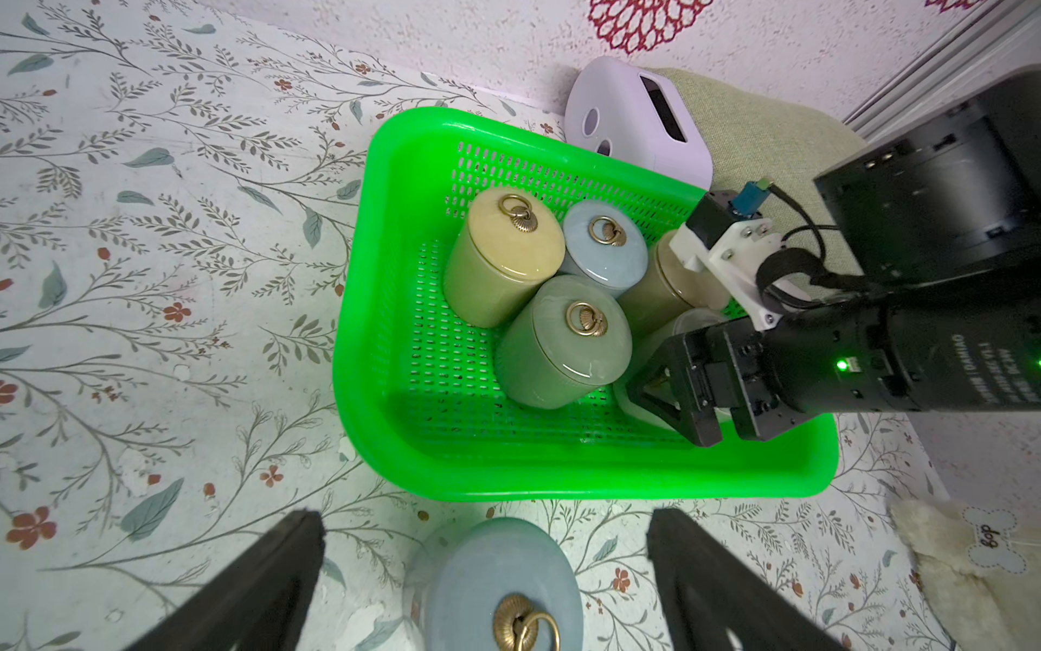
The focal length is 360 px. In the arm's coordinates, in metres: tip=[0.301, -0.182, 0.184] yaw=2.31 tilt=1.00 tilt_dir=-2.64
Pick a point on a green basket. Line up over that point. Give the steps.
Green basket: at (435, 428)
Going straight down, the gripper lands at: (403, 528)
Error right in the picture ~ 0.016 m
Error up in the picture ~ 0.062 m
Picture right, in the arm's axes = (cos(yaw), sin(yaw)) = (cos(2.31), sin(2.31)) = (-0.674, 0.739)
Picture up, in the arm's axes = (-sin(yaw), cos(yaw)) = (-0.739, -0.674)
Move = error right * picture right + error up * picture up = 0.016 * (-0.674, 0.739) + 0.062 * (-0.739, -0.674) = (-0.057, -0.030) m
New position = tip + move = (0.301, -0.182) + (-0.057, -0.030) = (0.244, -0.212) m
Distance to move = sqrt((-0.057)**2 + (-0.030)**2) = 0.064 m
Lined up already (within 0.02 m)? 0.064 >= 0.02, so no
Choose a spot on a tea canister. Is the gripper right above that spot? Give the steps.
Tea canister: at (507, 251)
Going straight down, the gripper lands at: (403, 528)
Error right in the picture ~ 0.040 m
Error up in the picture ~ 0.158 m
Picture right, in the arm's axes = (cos(yaw), sin(yaw)) = (cos(2.31), sin(2.31)) = (-0.674, 0.739)
Picture up, in the arm's axes = (-sin(yaw), cos(yaw)) = (-0.739, -0.674)
Move = error right * picture right + error up * picture up = 0.040 * (-0.674, 0.739) + 0.158 * (-0.739, -0.674) = (-0.144, -0.077) m
New position = tip + move = (0.301, -0.182) + (-0.144, -0.077) = (0.157, -0.259) m
Distance to move = sqrt((-0.144)**2 + (-0.077)**2) = 0.163 m
Lined up (within 0.02 m)? 0.163 >= 0.02, so no
